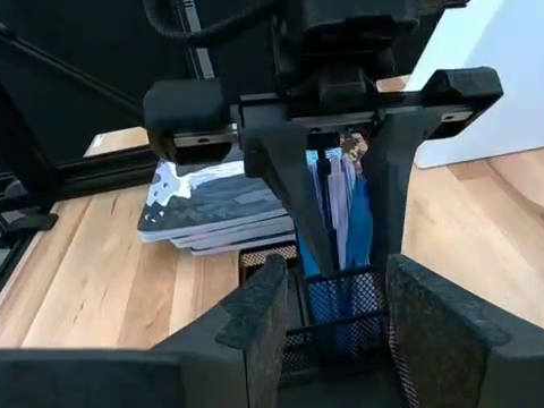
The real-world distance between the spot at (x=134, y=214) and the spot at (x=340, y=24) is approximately 374 mm.
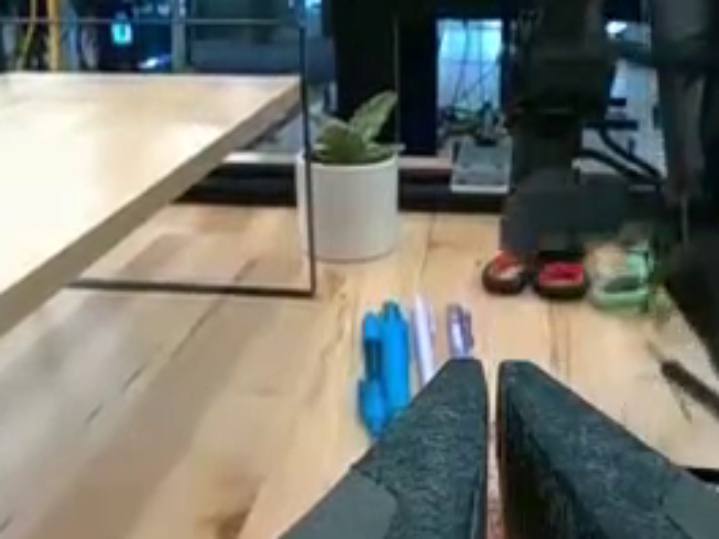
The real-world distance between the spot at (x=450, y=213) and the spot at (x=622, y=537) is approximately 706 mm.
